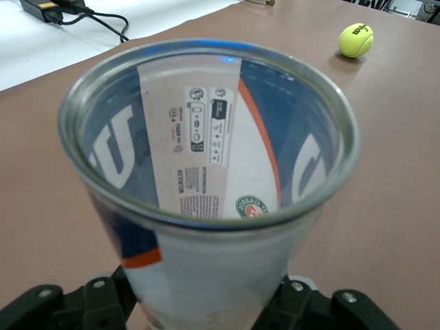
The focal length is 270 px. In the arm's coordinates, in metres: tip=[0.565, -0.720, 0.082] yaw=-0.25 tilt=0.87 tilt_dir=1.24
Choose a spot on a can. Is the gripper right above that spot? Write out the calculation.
Can: pixel (206, 172)
Where the gripper would land: (202, 310)
Error right in the image ≈ -0.003 m
Error up in the image ≈ 0.031 m
Image right, in the arm's axes = (cos(yaw), sin(yaw)) = (cos(-0.25), sin(-0.25)) = (0.969, -0.247)
Image up, in the arm's axes = (-sin(yaw), cos(yaw)) = (0.247, 0.969)
Move = error right × image right + error up × image up = -0.003 × (0.969, -0.247) + 0.031 × (0.247, 0.969) = (0.005, 0.031) m
Goal = tip + move = (0.565, -0.720) + (0.005, 0.031) = (0.570, -0.689) m
Distance to move = √(0.005² + 0.031²) = 0.031 m
Lined up (within 0.02 m)? 0.031 ≥ 0.02, so no
